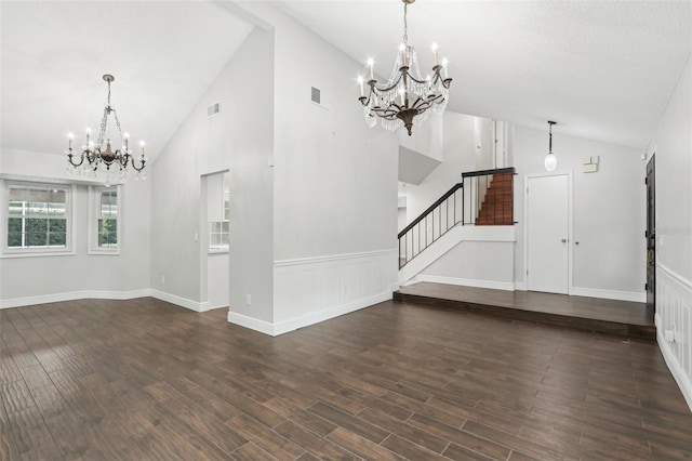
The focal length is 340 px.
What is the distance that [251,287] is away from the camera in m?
4.46

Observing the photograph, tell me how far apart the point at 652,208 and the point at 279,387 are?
535 cm

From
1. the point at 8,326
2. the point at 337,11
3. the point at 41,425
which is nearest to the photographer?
the point at 41,425

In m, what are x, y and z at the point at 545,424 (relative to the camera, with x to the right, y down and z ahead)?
(1.34, 1.30, 2.31)

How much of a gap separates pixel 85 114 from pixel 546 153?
7.51 m

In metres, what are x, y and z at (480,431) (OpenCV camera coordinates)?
(0.87, 1.30, 2.23)

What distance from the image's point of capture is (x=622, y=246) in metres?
5.52

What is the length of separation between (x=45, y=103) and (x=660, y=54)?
22.1 ft

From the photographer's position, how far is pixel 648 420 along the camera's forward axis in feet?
7.74

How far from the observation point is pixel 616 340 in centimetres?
407

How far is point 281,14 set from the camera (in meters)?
4.23

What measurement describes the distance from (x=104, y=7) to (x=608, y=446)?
5891 millimetres

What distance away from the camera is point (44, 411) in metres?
2.48

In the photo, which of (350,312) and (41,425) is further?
(350,312)

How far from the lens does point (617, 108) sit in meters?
3.71

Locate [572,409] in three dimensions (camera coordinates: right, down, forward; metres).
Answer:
(1.65, 1.30, 2.50)

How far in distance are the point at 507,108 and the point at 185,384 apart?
5.22 m

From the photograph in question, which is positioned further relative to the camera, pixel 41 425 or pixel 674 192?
pixel 674 192

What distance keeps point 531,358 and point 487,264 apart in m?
3.41

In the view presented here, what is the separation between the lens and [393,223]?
6246 mm

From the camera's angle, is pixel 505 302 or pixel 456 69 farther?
pixel 505 302

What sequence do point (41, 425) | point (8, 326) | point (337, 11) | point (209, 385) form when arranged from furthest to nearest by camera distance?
point (8, 326), point (337, 11), point (209, 385), point (41, 425)

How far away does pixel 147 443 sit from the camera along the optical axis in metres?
2.11
